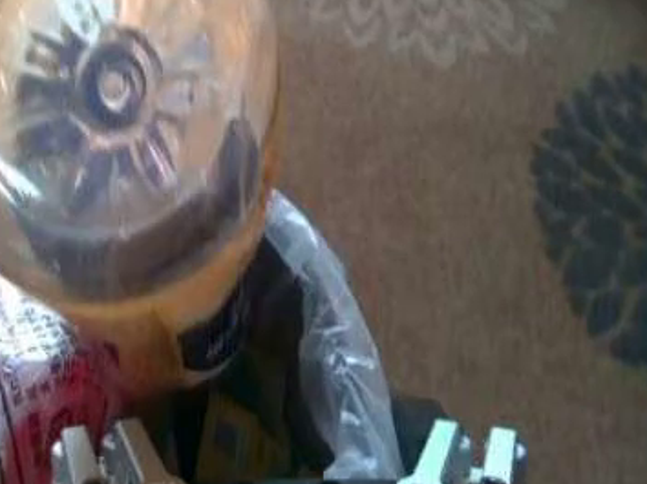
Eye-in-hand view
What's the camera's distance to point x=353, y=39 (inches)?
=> 28.2 in
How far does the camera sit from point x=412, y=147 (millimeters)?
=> 645 mm
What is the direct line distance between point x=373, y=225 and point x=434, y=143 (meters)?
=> 0.112 m
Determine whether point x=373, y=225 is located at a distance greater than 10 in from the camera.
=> yes
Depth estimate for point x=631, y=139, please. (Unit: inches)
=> 27.0 in
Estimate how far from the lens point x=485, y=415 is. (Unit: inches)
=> 20.3 in
